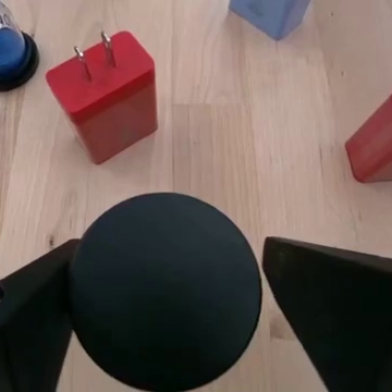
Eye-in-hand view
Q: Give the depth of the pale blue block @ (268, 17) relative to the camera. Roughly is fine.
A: 23 cm
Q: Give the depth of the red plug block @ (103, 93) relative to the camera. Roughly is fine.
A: 15 cm
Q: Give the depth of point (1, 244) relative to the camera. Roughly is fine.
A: 18 cm
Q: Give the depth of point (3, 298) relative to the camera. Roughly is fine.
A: 6 cm
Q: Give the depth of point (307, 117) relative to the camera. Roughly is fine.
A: 22 cm
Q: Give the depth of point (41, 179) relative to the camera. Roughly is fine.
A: 19 cm
